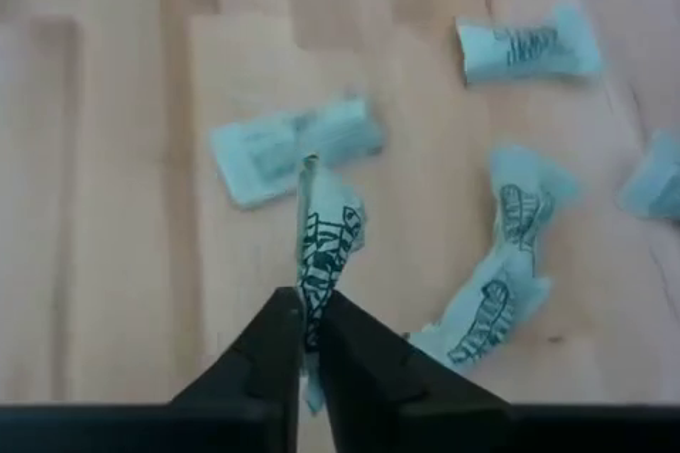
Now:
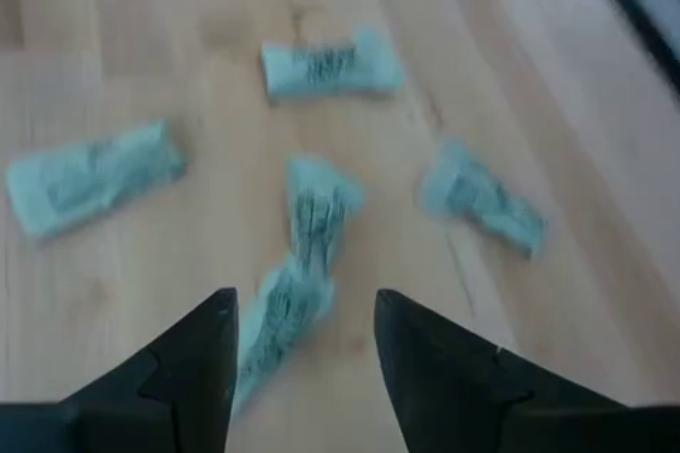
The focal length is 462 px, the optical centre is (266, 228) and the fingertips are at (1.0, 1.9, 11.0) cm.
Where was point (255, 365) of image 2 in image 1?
[472, 349]
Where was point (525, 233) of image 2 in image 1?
out of view
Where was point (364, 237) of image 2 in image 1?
[567, 236]
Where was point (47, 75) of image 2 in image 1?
[244, 43]
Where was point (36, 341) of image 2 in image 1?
[248, 306]
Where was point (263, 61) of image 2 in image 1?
[459, 39]
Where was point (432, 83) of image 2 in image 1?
[635, 70]
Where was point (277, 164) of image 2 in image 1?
[472, 150]
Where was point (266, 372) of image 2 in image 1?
[479, 357]
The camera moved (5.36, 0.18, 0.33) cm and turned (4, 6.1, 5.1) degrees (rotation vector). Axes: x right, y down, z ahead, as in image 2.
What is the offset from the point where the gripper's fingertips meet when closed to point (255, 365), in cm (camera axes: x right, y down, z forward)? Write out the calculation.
Match in image 1: (472, 349)
Lens distortion: small
Without the rotation = (472, 349) rotated by (-4, -6.1, -5.1) degrees = (430, 362)
Parallax in x = 430 - 255 = 175 px
Pixels from centre = 430 - 266 = 164 px
Depth = (focal length * move right - pixels from centre * move ahead) / parallax = (462 * 5.36 - 164 * 0.33) / 175 = (2476.32 - 54.12) / 175 = 2422.2 / 175 = 13.8 cm
Right of the camera = (x - centre x) * depth / focal length = (255 - 266) * 13.8 / 462 = -0.3 cm
Down from the camera = (y - centre y) * depth / focal length = (365 - 228) * 13.8 / 462 = 4.1 cm
From the fingertips = (right, down, depth) - fingertips = (-0.3, 4.1, 13.8) - (1.0, 1.9, 11.0) = (-1.3, 2.2, 2.8) cm
If I closed now, would that point be between the fingertips? no
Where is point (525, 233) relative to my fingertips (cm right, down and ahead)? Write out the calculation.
Match in image 1: out of view, so can't triangulate
Depth by eye ~ 17.6 cm
Right of the camera = (x - centre x) * depth / focal length = (525 - 266) * 17.6 / 462 = 9.9 cm
Down from the camera = (y - centre y) * depth / focal length = (233 - 228) * 17.6 / 462 = 0.2 cm
From the fingertips = (right, down, depth) - fingertips = (9.9, 0.2, 17.6) - (1.0, 1.9, 11.0) = (8.9, -1.7, 6.6) cm
If I closed now, would that point be between the fingertips? no
